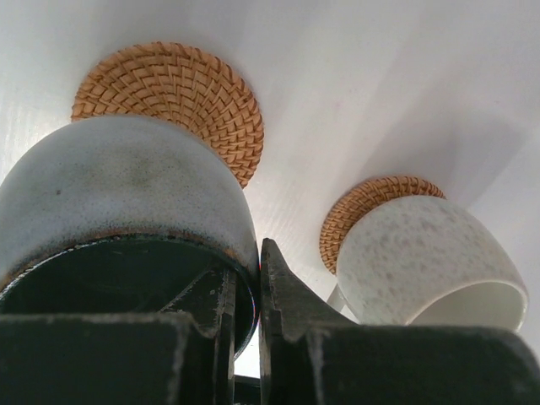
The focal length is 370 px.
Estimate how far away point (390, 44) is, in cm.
20.1
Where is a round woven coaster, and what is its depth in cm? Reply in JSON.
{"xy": [162, 80], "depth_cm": 19.2}
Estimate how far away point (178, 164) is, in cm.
10.9
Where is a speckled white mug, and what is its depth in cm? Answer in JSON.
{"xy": [428, 273], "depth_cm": 18.3}
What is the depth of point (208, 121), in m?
0.21
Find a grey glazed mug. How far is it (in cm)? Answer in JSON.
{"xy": [122, 183], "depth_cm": 9.8}
